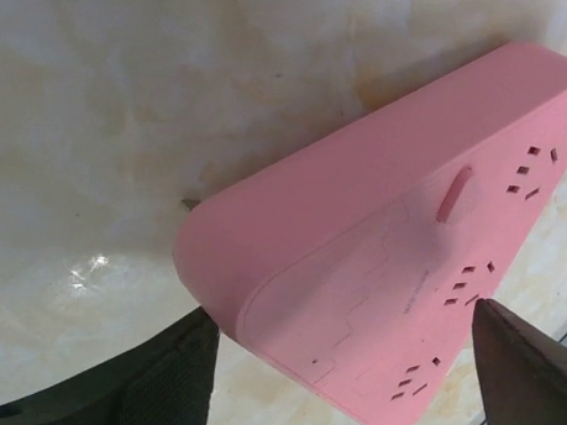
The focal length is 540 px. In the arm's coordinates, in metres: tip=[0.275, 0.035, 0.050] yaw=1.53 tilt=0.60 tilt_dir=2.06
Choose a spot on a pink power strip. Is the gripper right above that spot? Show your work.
Pink power strip: at (342, 256)
Spot straight below the gripper: (349, 312)
Offset right in the image: about -0.007 m
Offset up in the image: about 0.027 m
Image right, in the arm's axes = (cos(yaw), sin(yaw)) = (cos(1.53), sin(1.53)) = (0.041, 0.999)
Image up, in the arm's axes = (-sin(yaw), cos(yaw)) = (-0.999, 0.041)
Move = offset right * image right + offset up * image up = -0.007 * (0.041, 0.999) + 0.027 * (-0.999, 0.041) = (-0.027, -0.006) m
New position = tip + move = (0.275, 0.035) + (-0.027, -0.006) = (0.248, 0.029) m
Length of the move = sqrt((-0.027)^2 + (-0.006)^2) = 0.028 m
Lined up (within 0.02 m)? 0.028 >= 0.02, so no
